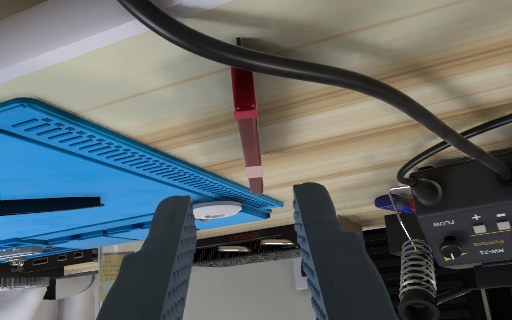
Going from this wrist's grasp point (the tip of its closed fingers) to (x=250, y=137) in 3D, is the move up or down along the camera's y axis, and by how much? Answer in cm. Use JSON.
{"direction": "up", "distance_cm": 2.6}

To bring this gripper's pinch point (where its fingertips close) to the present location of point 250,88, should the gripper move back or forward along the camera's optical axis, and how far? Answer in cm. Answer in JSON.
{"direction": "back", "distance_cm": 2.2}

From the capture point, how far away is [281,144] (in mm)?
260

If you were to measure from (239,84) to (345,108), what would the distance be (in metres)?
0.086

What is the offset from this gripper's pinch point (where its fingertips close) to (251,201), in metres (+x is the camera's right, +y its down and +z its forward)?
(0.001, 0.015, 0.216)

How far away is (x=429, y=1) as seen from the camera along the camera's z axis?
14.2cm

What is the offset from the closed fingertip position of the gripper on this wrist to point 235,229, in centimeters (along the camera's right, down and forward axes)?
(-1.9, 6.1, 38.1)

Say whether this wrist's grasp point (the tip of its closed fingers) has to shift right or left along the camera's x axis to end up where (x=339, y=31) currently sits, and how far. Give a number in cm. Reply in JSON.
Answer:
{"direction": "right", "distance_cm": 3.1}

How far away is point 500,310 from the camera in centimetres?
68.7

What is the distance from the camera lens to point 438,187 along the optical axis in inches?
12.81

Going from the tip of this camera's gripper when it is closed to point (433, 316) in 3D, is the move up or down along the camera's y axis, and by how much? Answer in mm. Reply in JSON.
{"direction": "down", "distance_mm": 98}

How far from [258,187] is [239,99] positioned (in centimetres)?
10.7

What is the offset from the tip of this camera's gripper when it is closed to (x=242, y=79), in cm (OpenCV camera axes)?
(0.0, -4.2, -2.1)

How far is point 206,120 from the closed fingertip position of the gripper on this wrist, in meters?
0.062

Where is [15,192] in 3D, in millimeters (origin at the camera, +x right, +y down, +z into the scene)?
(-144, 19, 289)

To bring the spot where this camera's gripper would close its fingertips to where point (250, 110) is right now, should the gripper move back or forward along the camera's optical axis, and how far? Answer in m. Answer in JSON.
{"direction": "back", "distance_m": 0.022}

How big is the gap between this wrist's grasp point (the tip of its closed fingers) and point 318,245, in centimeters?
4.8

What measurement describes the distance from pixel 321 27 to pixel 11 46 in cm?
9.7

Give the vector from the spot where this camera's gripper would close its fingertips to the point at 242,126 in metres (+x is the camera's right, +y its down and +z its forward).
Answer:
(0.000, -0.029, -0.009)

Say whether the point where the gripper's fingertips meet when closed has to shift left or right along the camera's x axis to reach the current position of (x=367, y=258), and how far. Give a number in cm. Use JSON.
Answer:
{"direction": "right", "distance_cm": 3.1}
